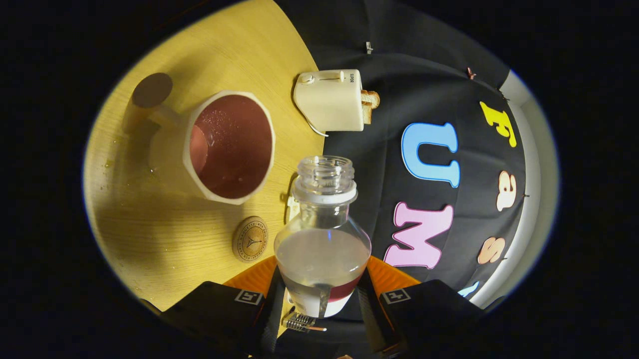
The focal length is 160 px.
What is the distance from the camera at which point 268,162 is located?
11.3 centimetres

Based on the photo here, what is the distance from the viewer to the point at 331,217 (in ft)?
0.278

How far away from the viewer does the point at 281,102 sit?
1.016 ft

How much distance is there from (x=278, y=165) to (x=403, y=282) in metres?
0.326

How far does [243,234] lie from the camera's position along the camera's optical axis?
23.2 centimetres

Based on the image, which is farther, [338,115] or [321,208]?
[338,115]

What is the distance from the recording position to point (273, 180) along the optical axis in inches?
12.89

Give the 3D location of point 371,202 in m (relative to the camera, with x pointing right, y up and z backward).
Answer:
(0.193, -0.078, -0.645)

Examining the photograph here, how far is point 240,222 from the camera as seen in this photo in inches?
9.12

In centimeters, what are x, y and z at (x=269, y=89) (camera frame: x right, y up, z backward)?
(-10.8, 22.0, -25.7)

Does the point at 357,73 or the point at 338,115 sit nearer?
the point at 357,73

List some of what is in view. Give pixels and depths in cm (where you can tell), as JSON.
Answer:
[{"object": "cup", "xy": [227, 147]}, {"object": "coaster", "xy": [249, 239], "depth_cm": 24.7}, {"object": "toaster", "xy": [332, 99], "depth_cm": 30.3}, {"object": "wooden table", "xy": [164, 239]}, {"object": "bottle", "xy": [323, 234], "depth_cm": 8.7}]

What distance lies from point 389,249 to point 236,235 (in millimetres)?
625

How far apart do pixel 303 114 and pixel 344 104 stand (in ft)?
0.390

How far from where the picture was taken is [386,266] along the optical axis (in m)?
0.101

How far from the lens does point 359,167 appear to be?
0.658 meters

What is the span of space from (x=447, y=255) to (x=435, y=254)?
0.084 meters

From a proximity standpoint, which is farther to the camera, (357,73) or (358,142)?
(358,142)
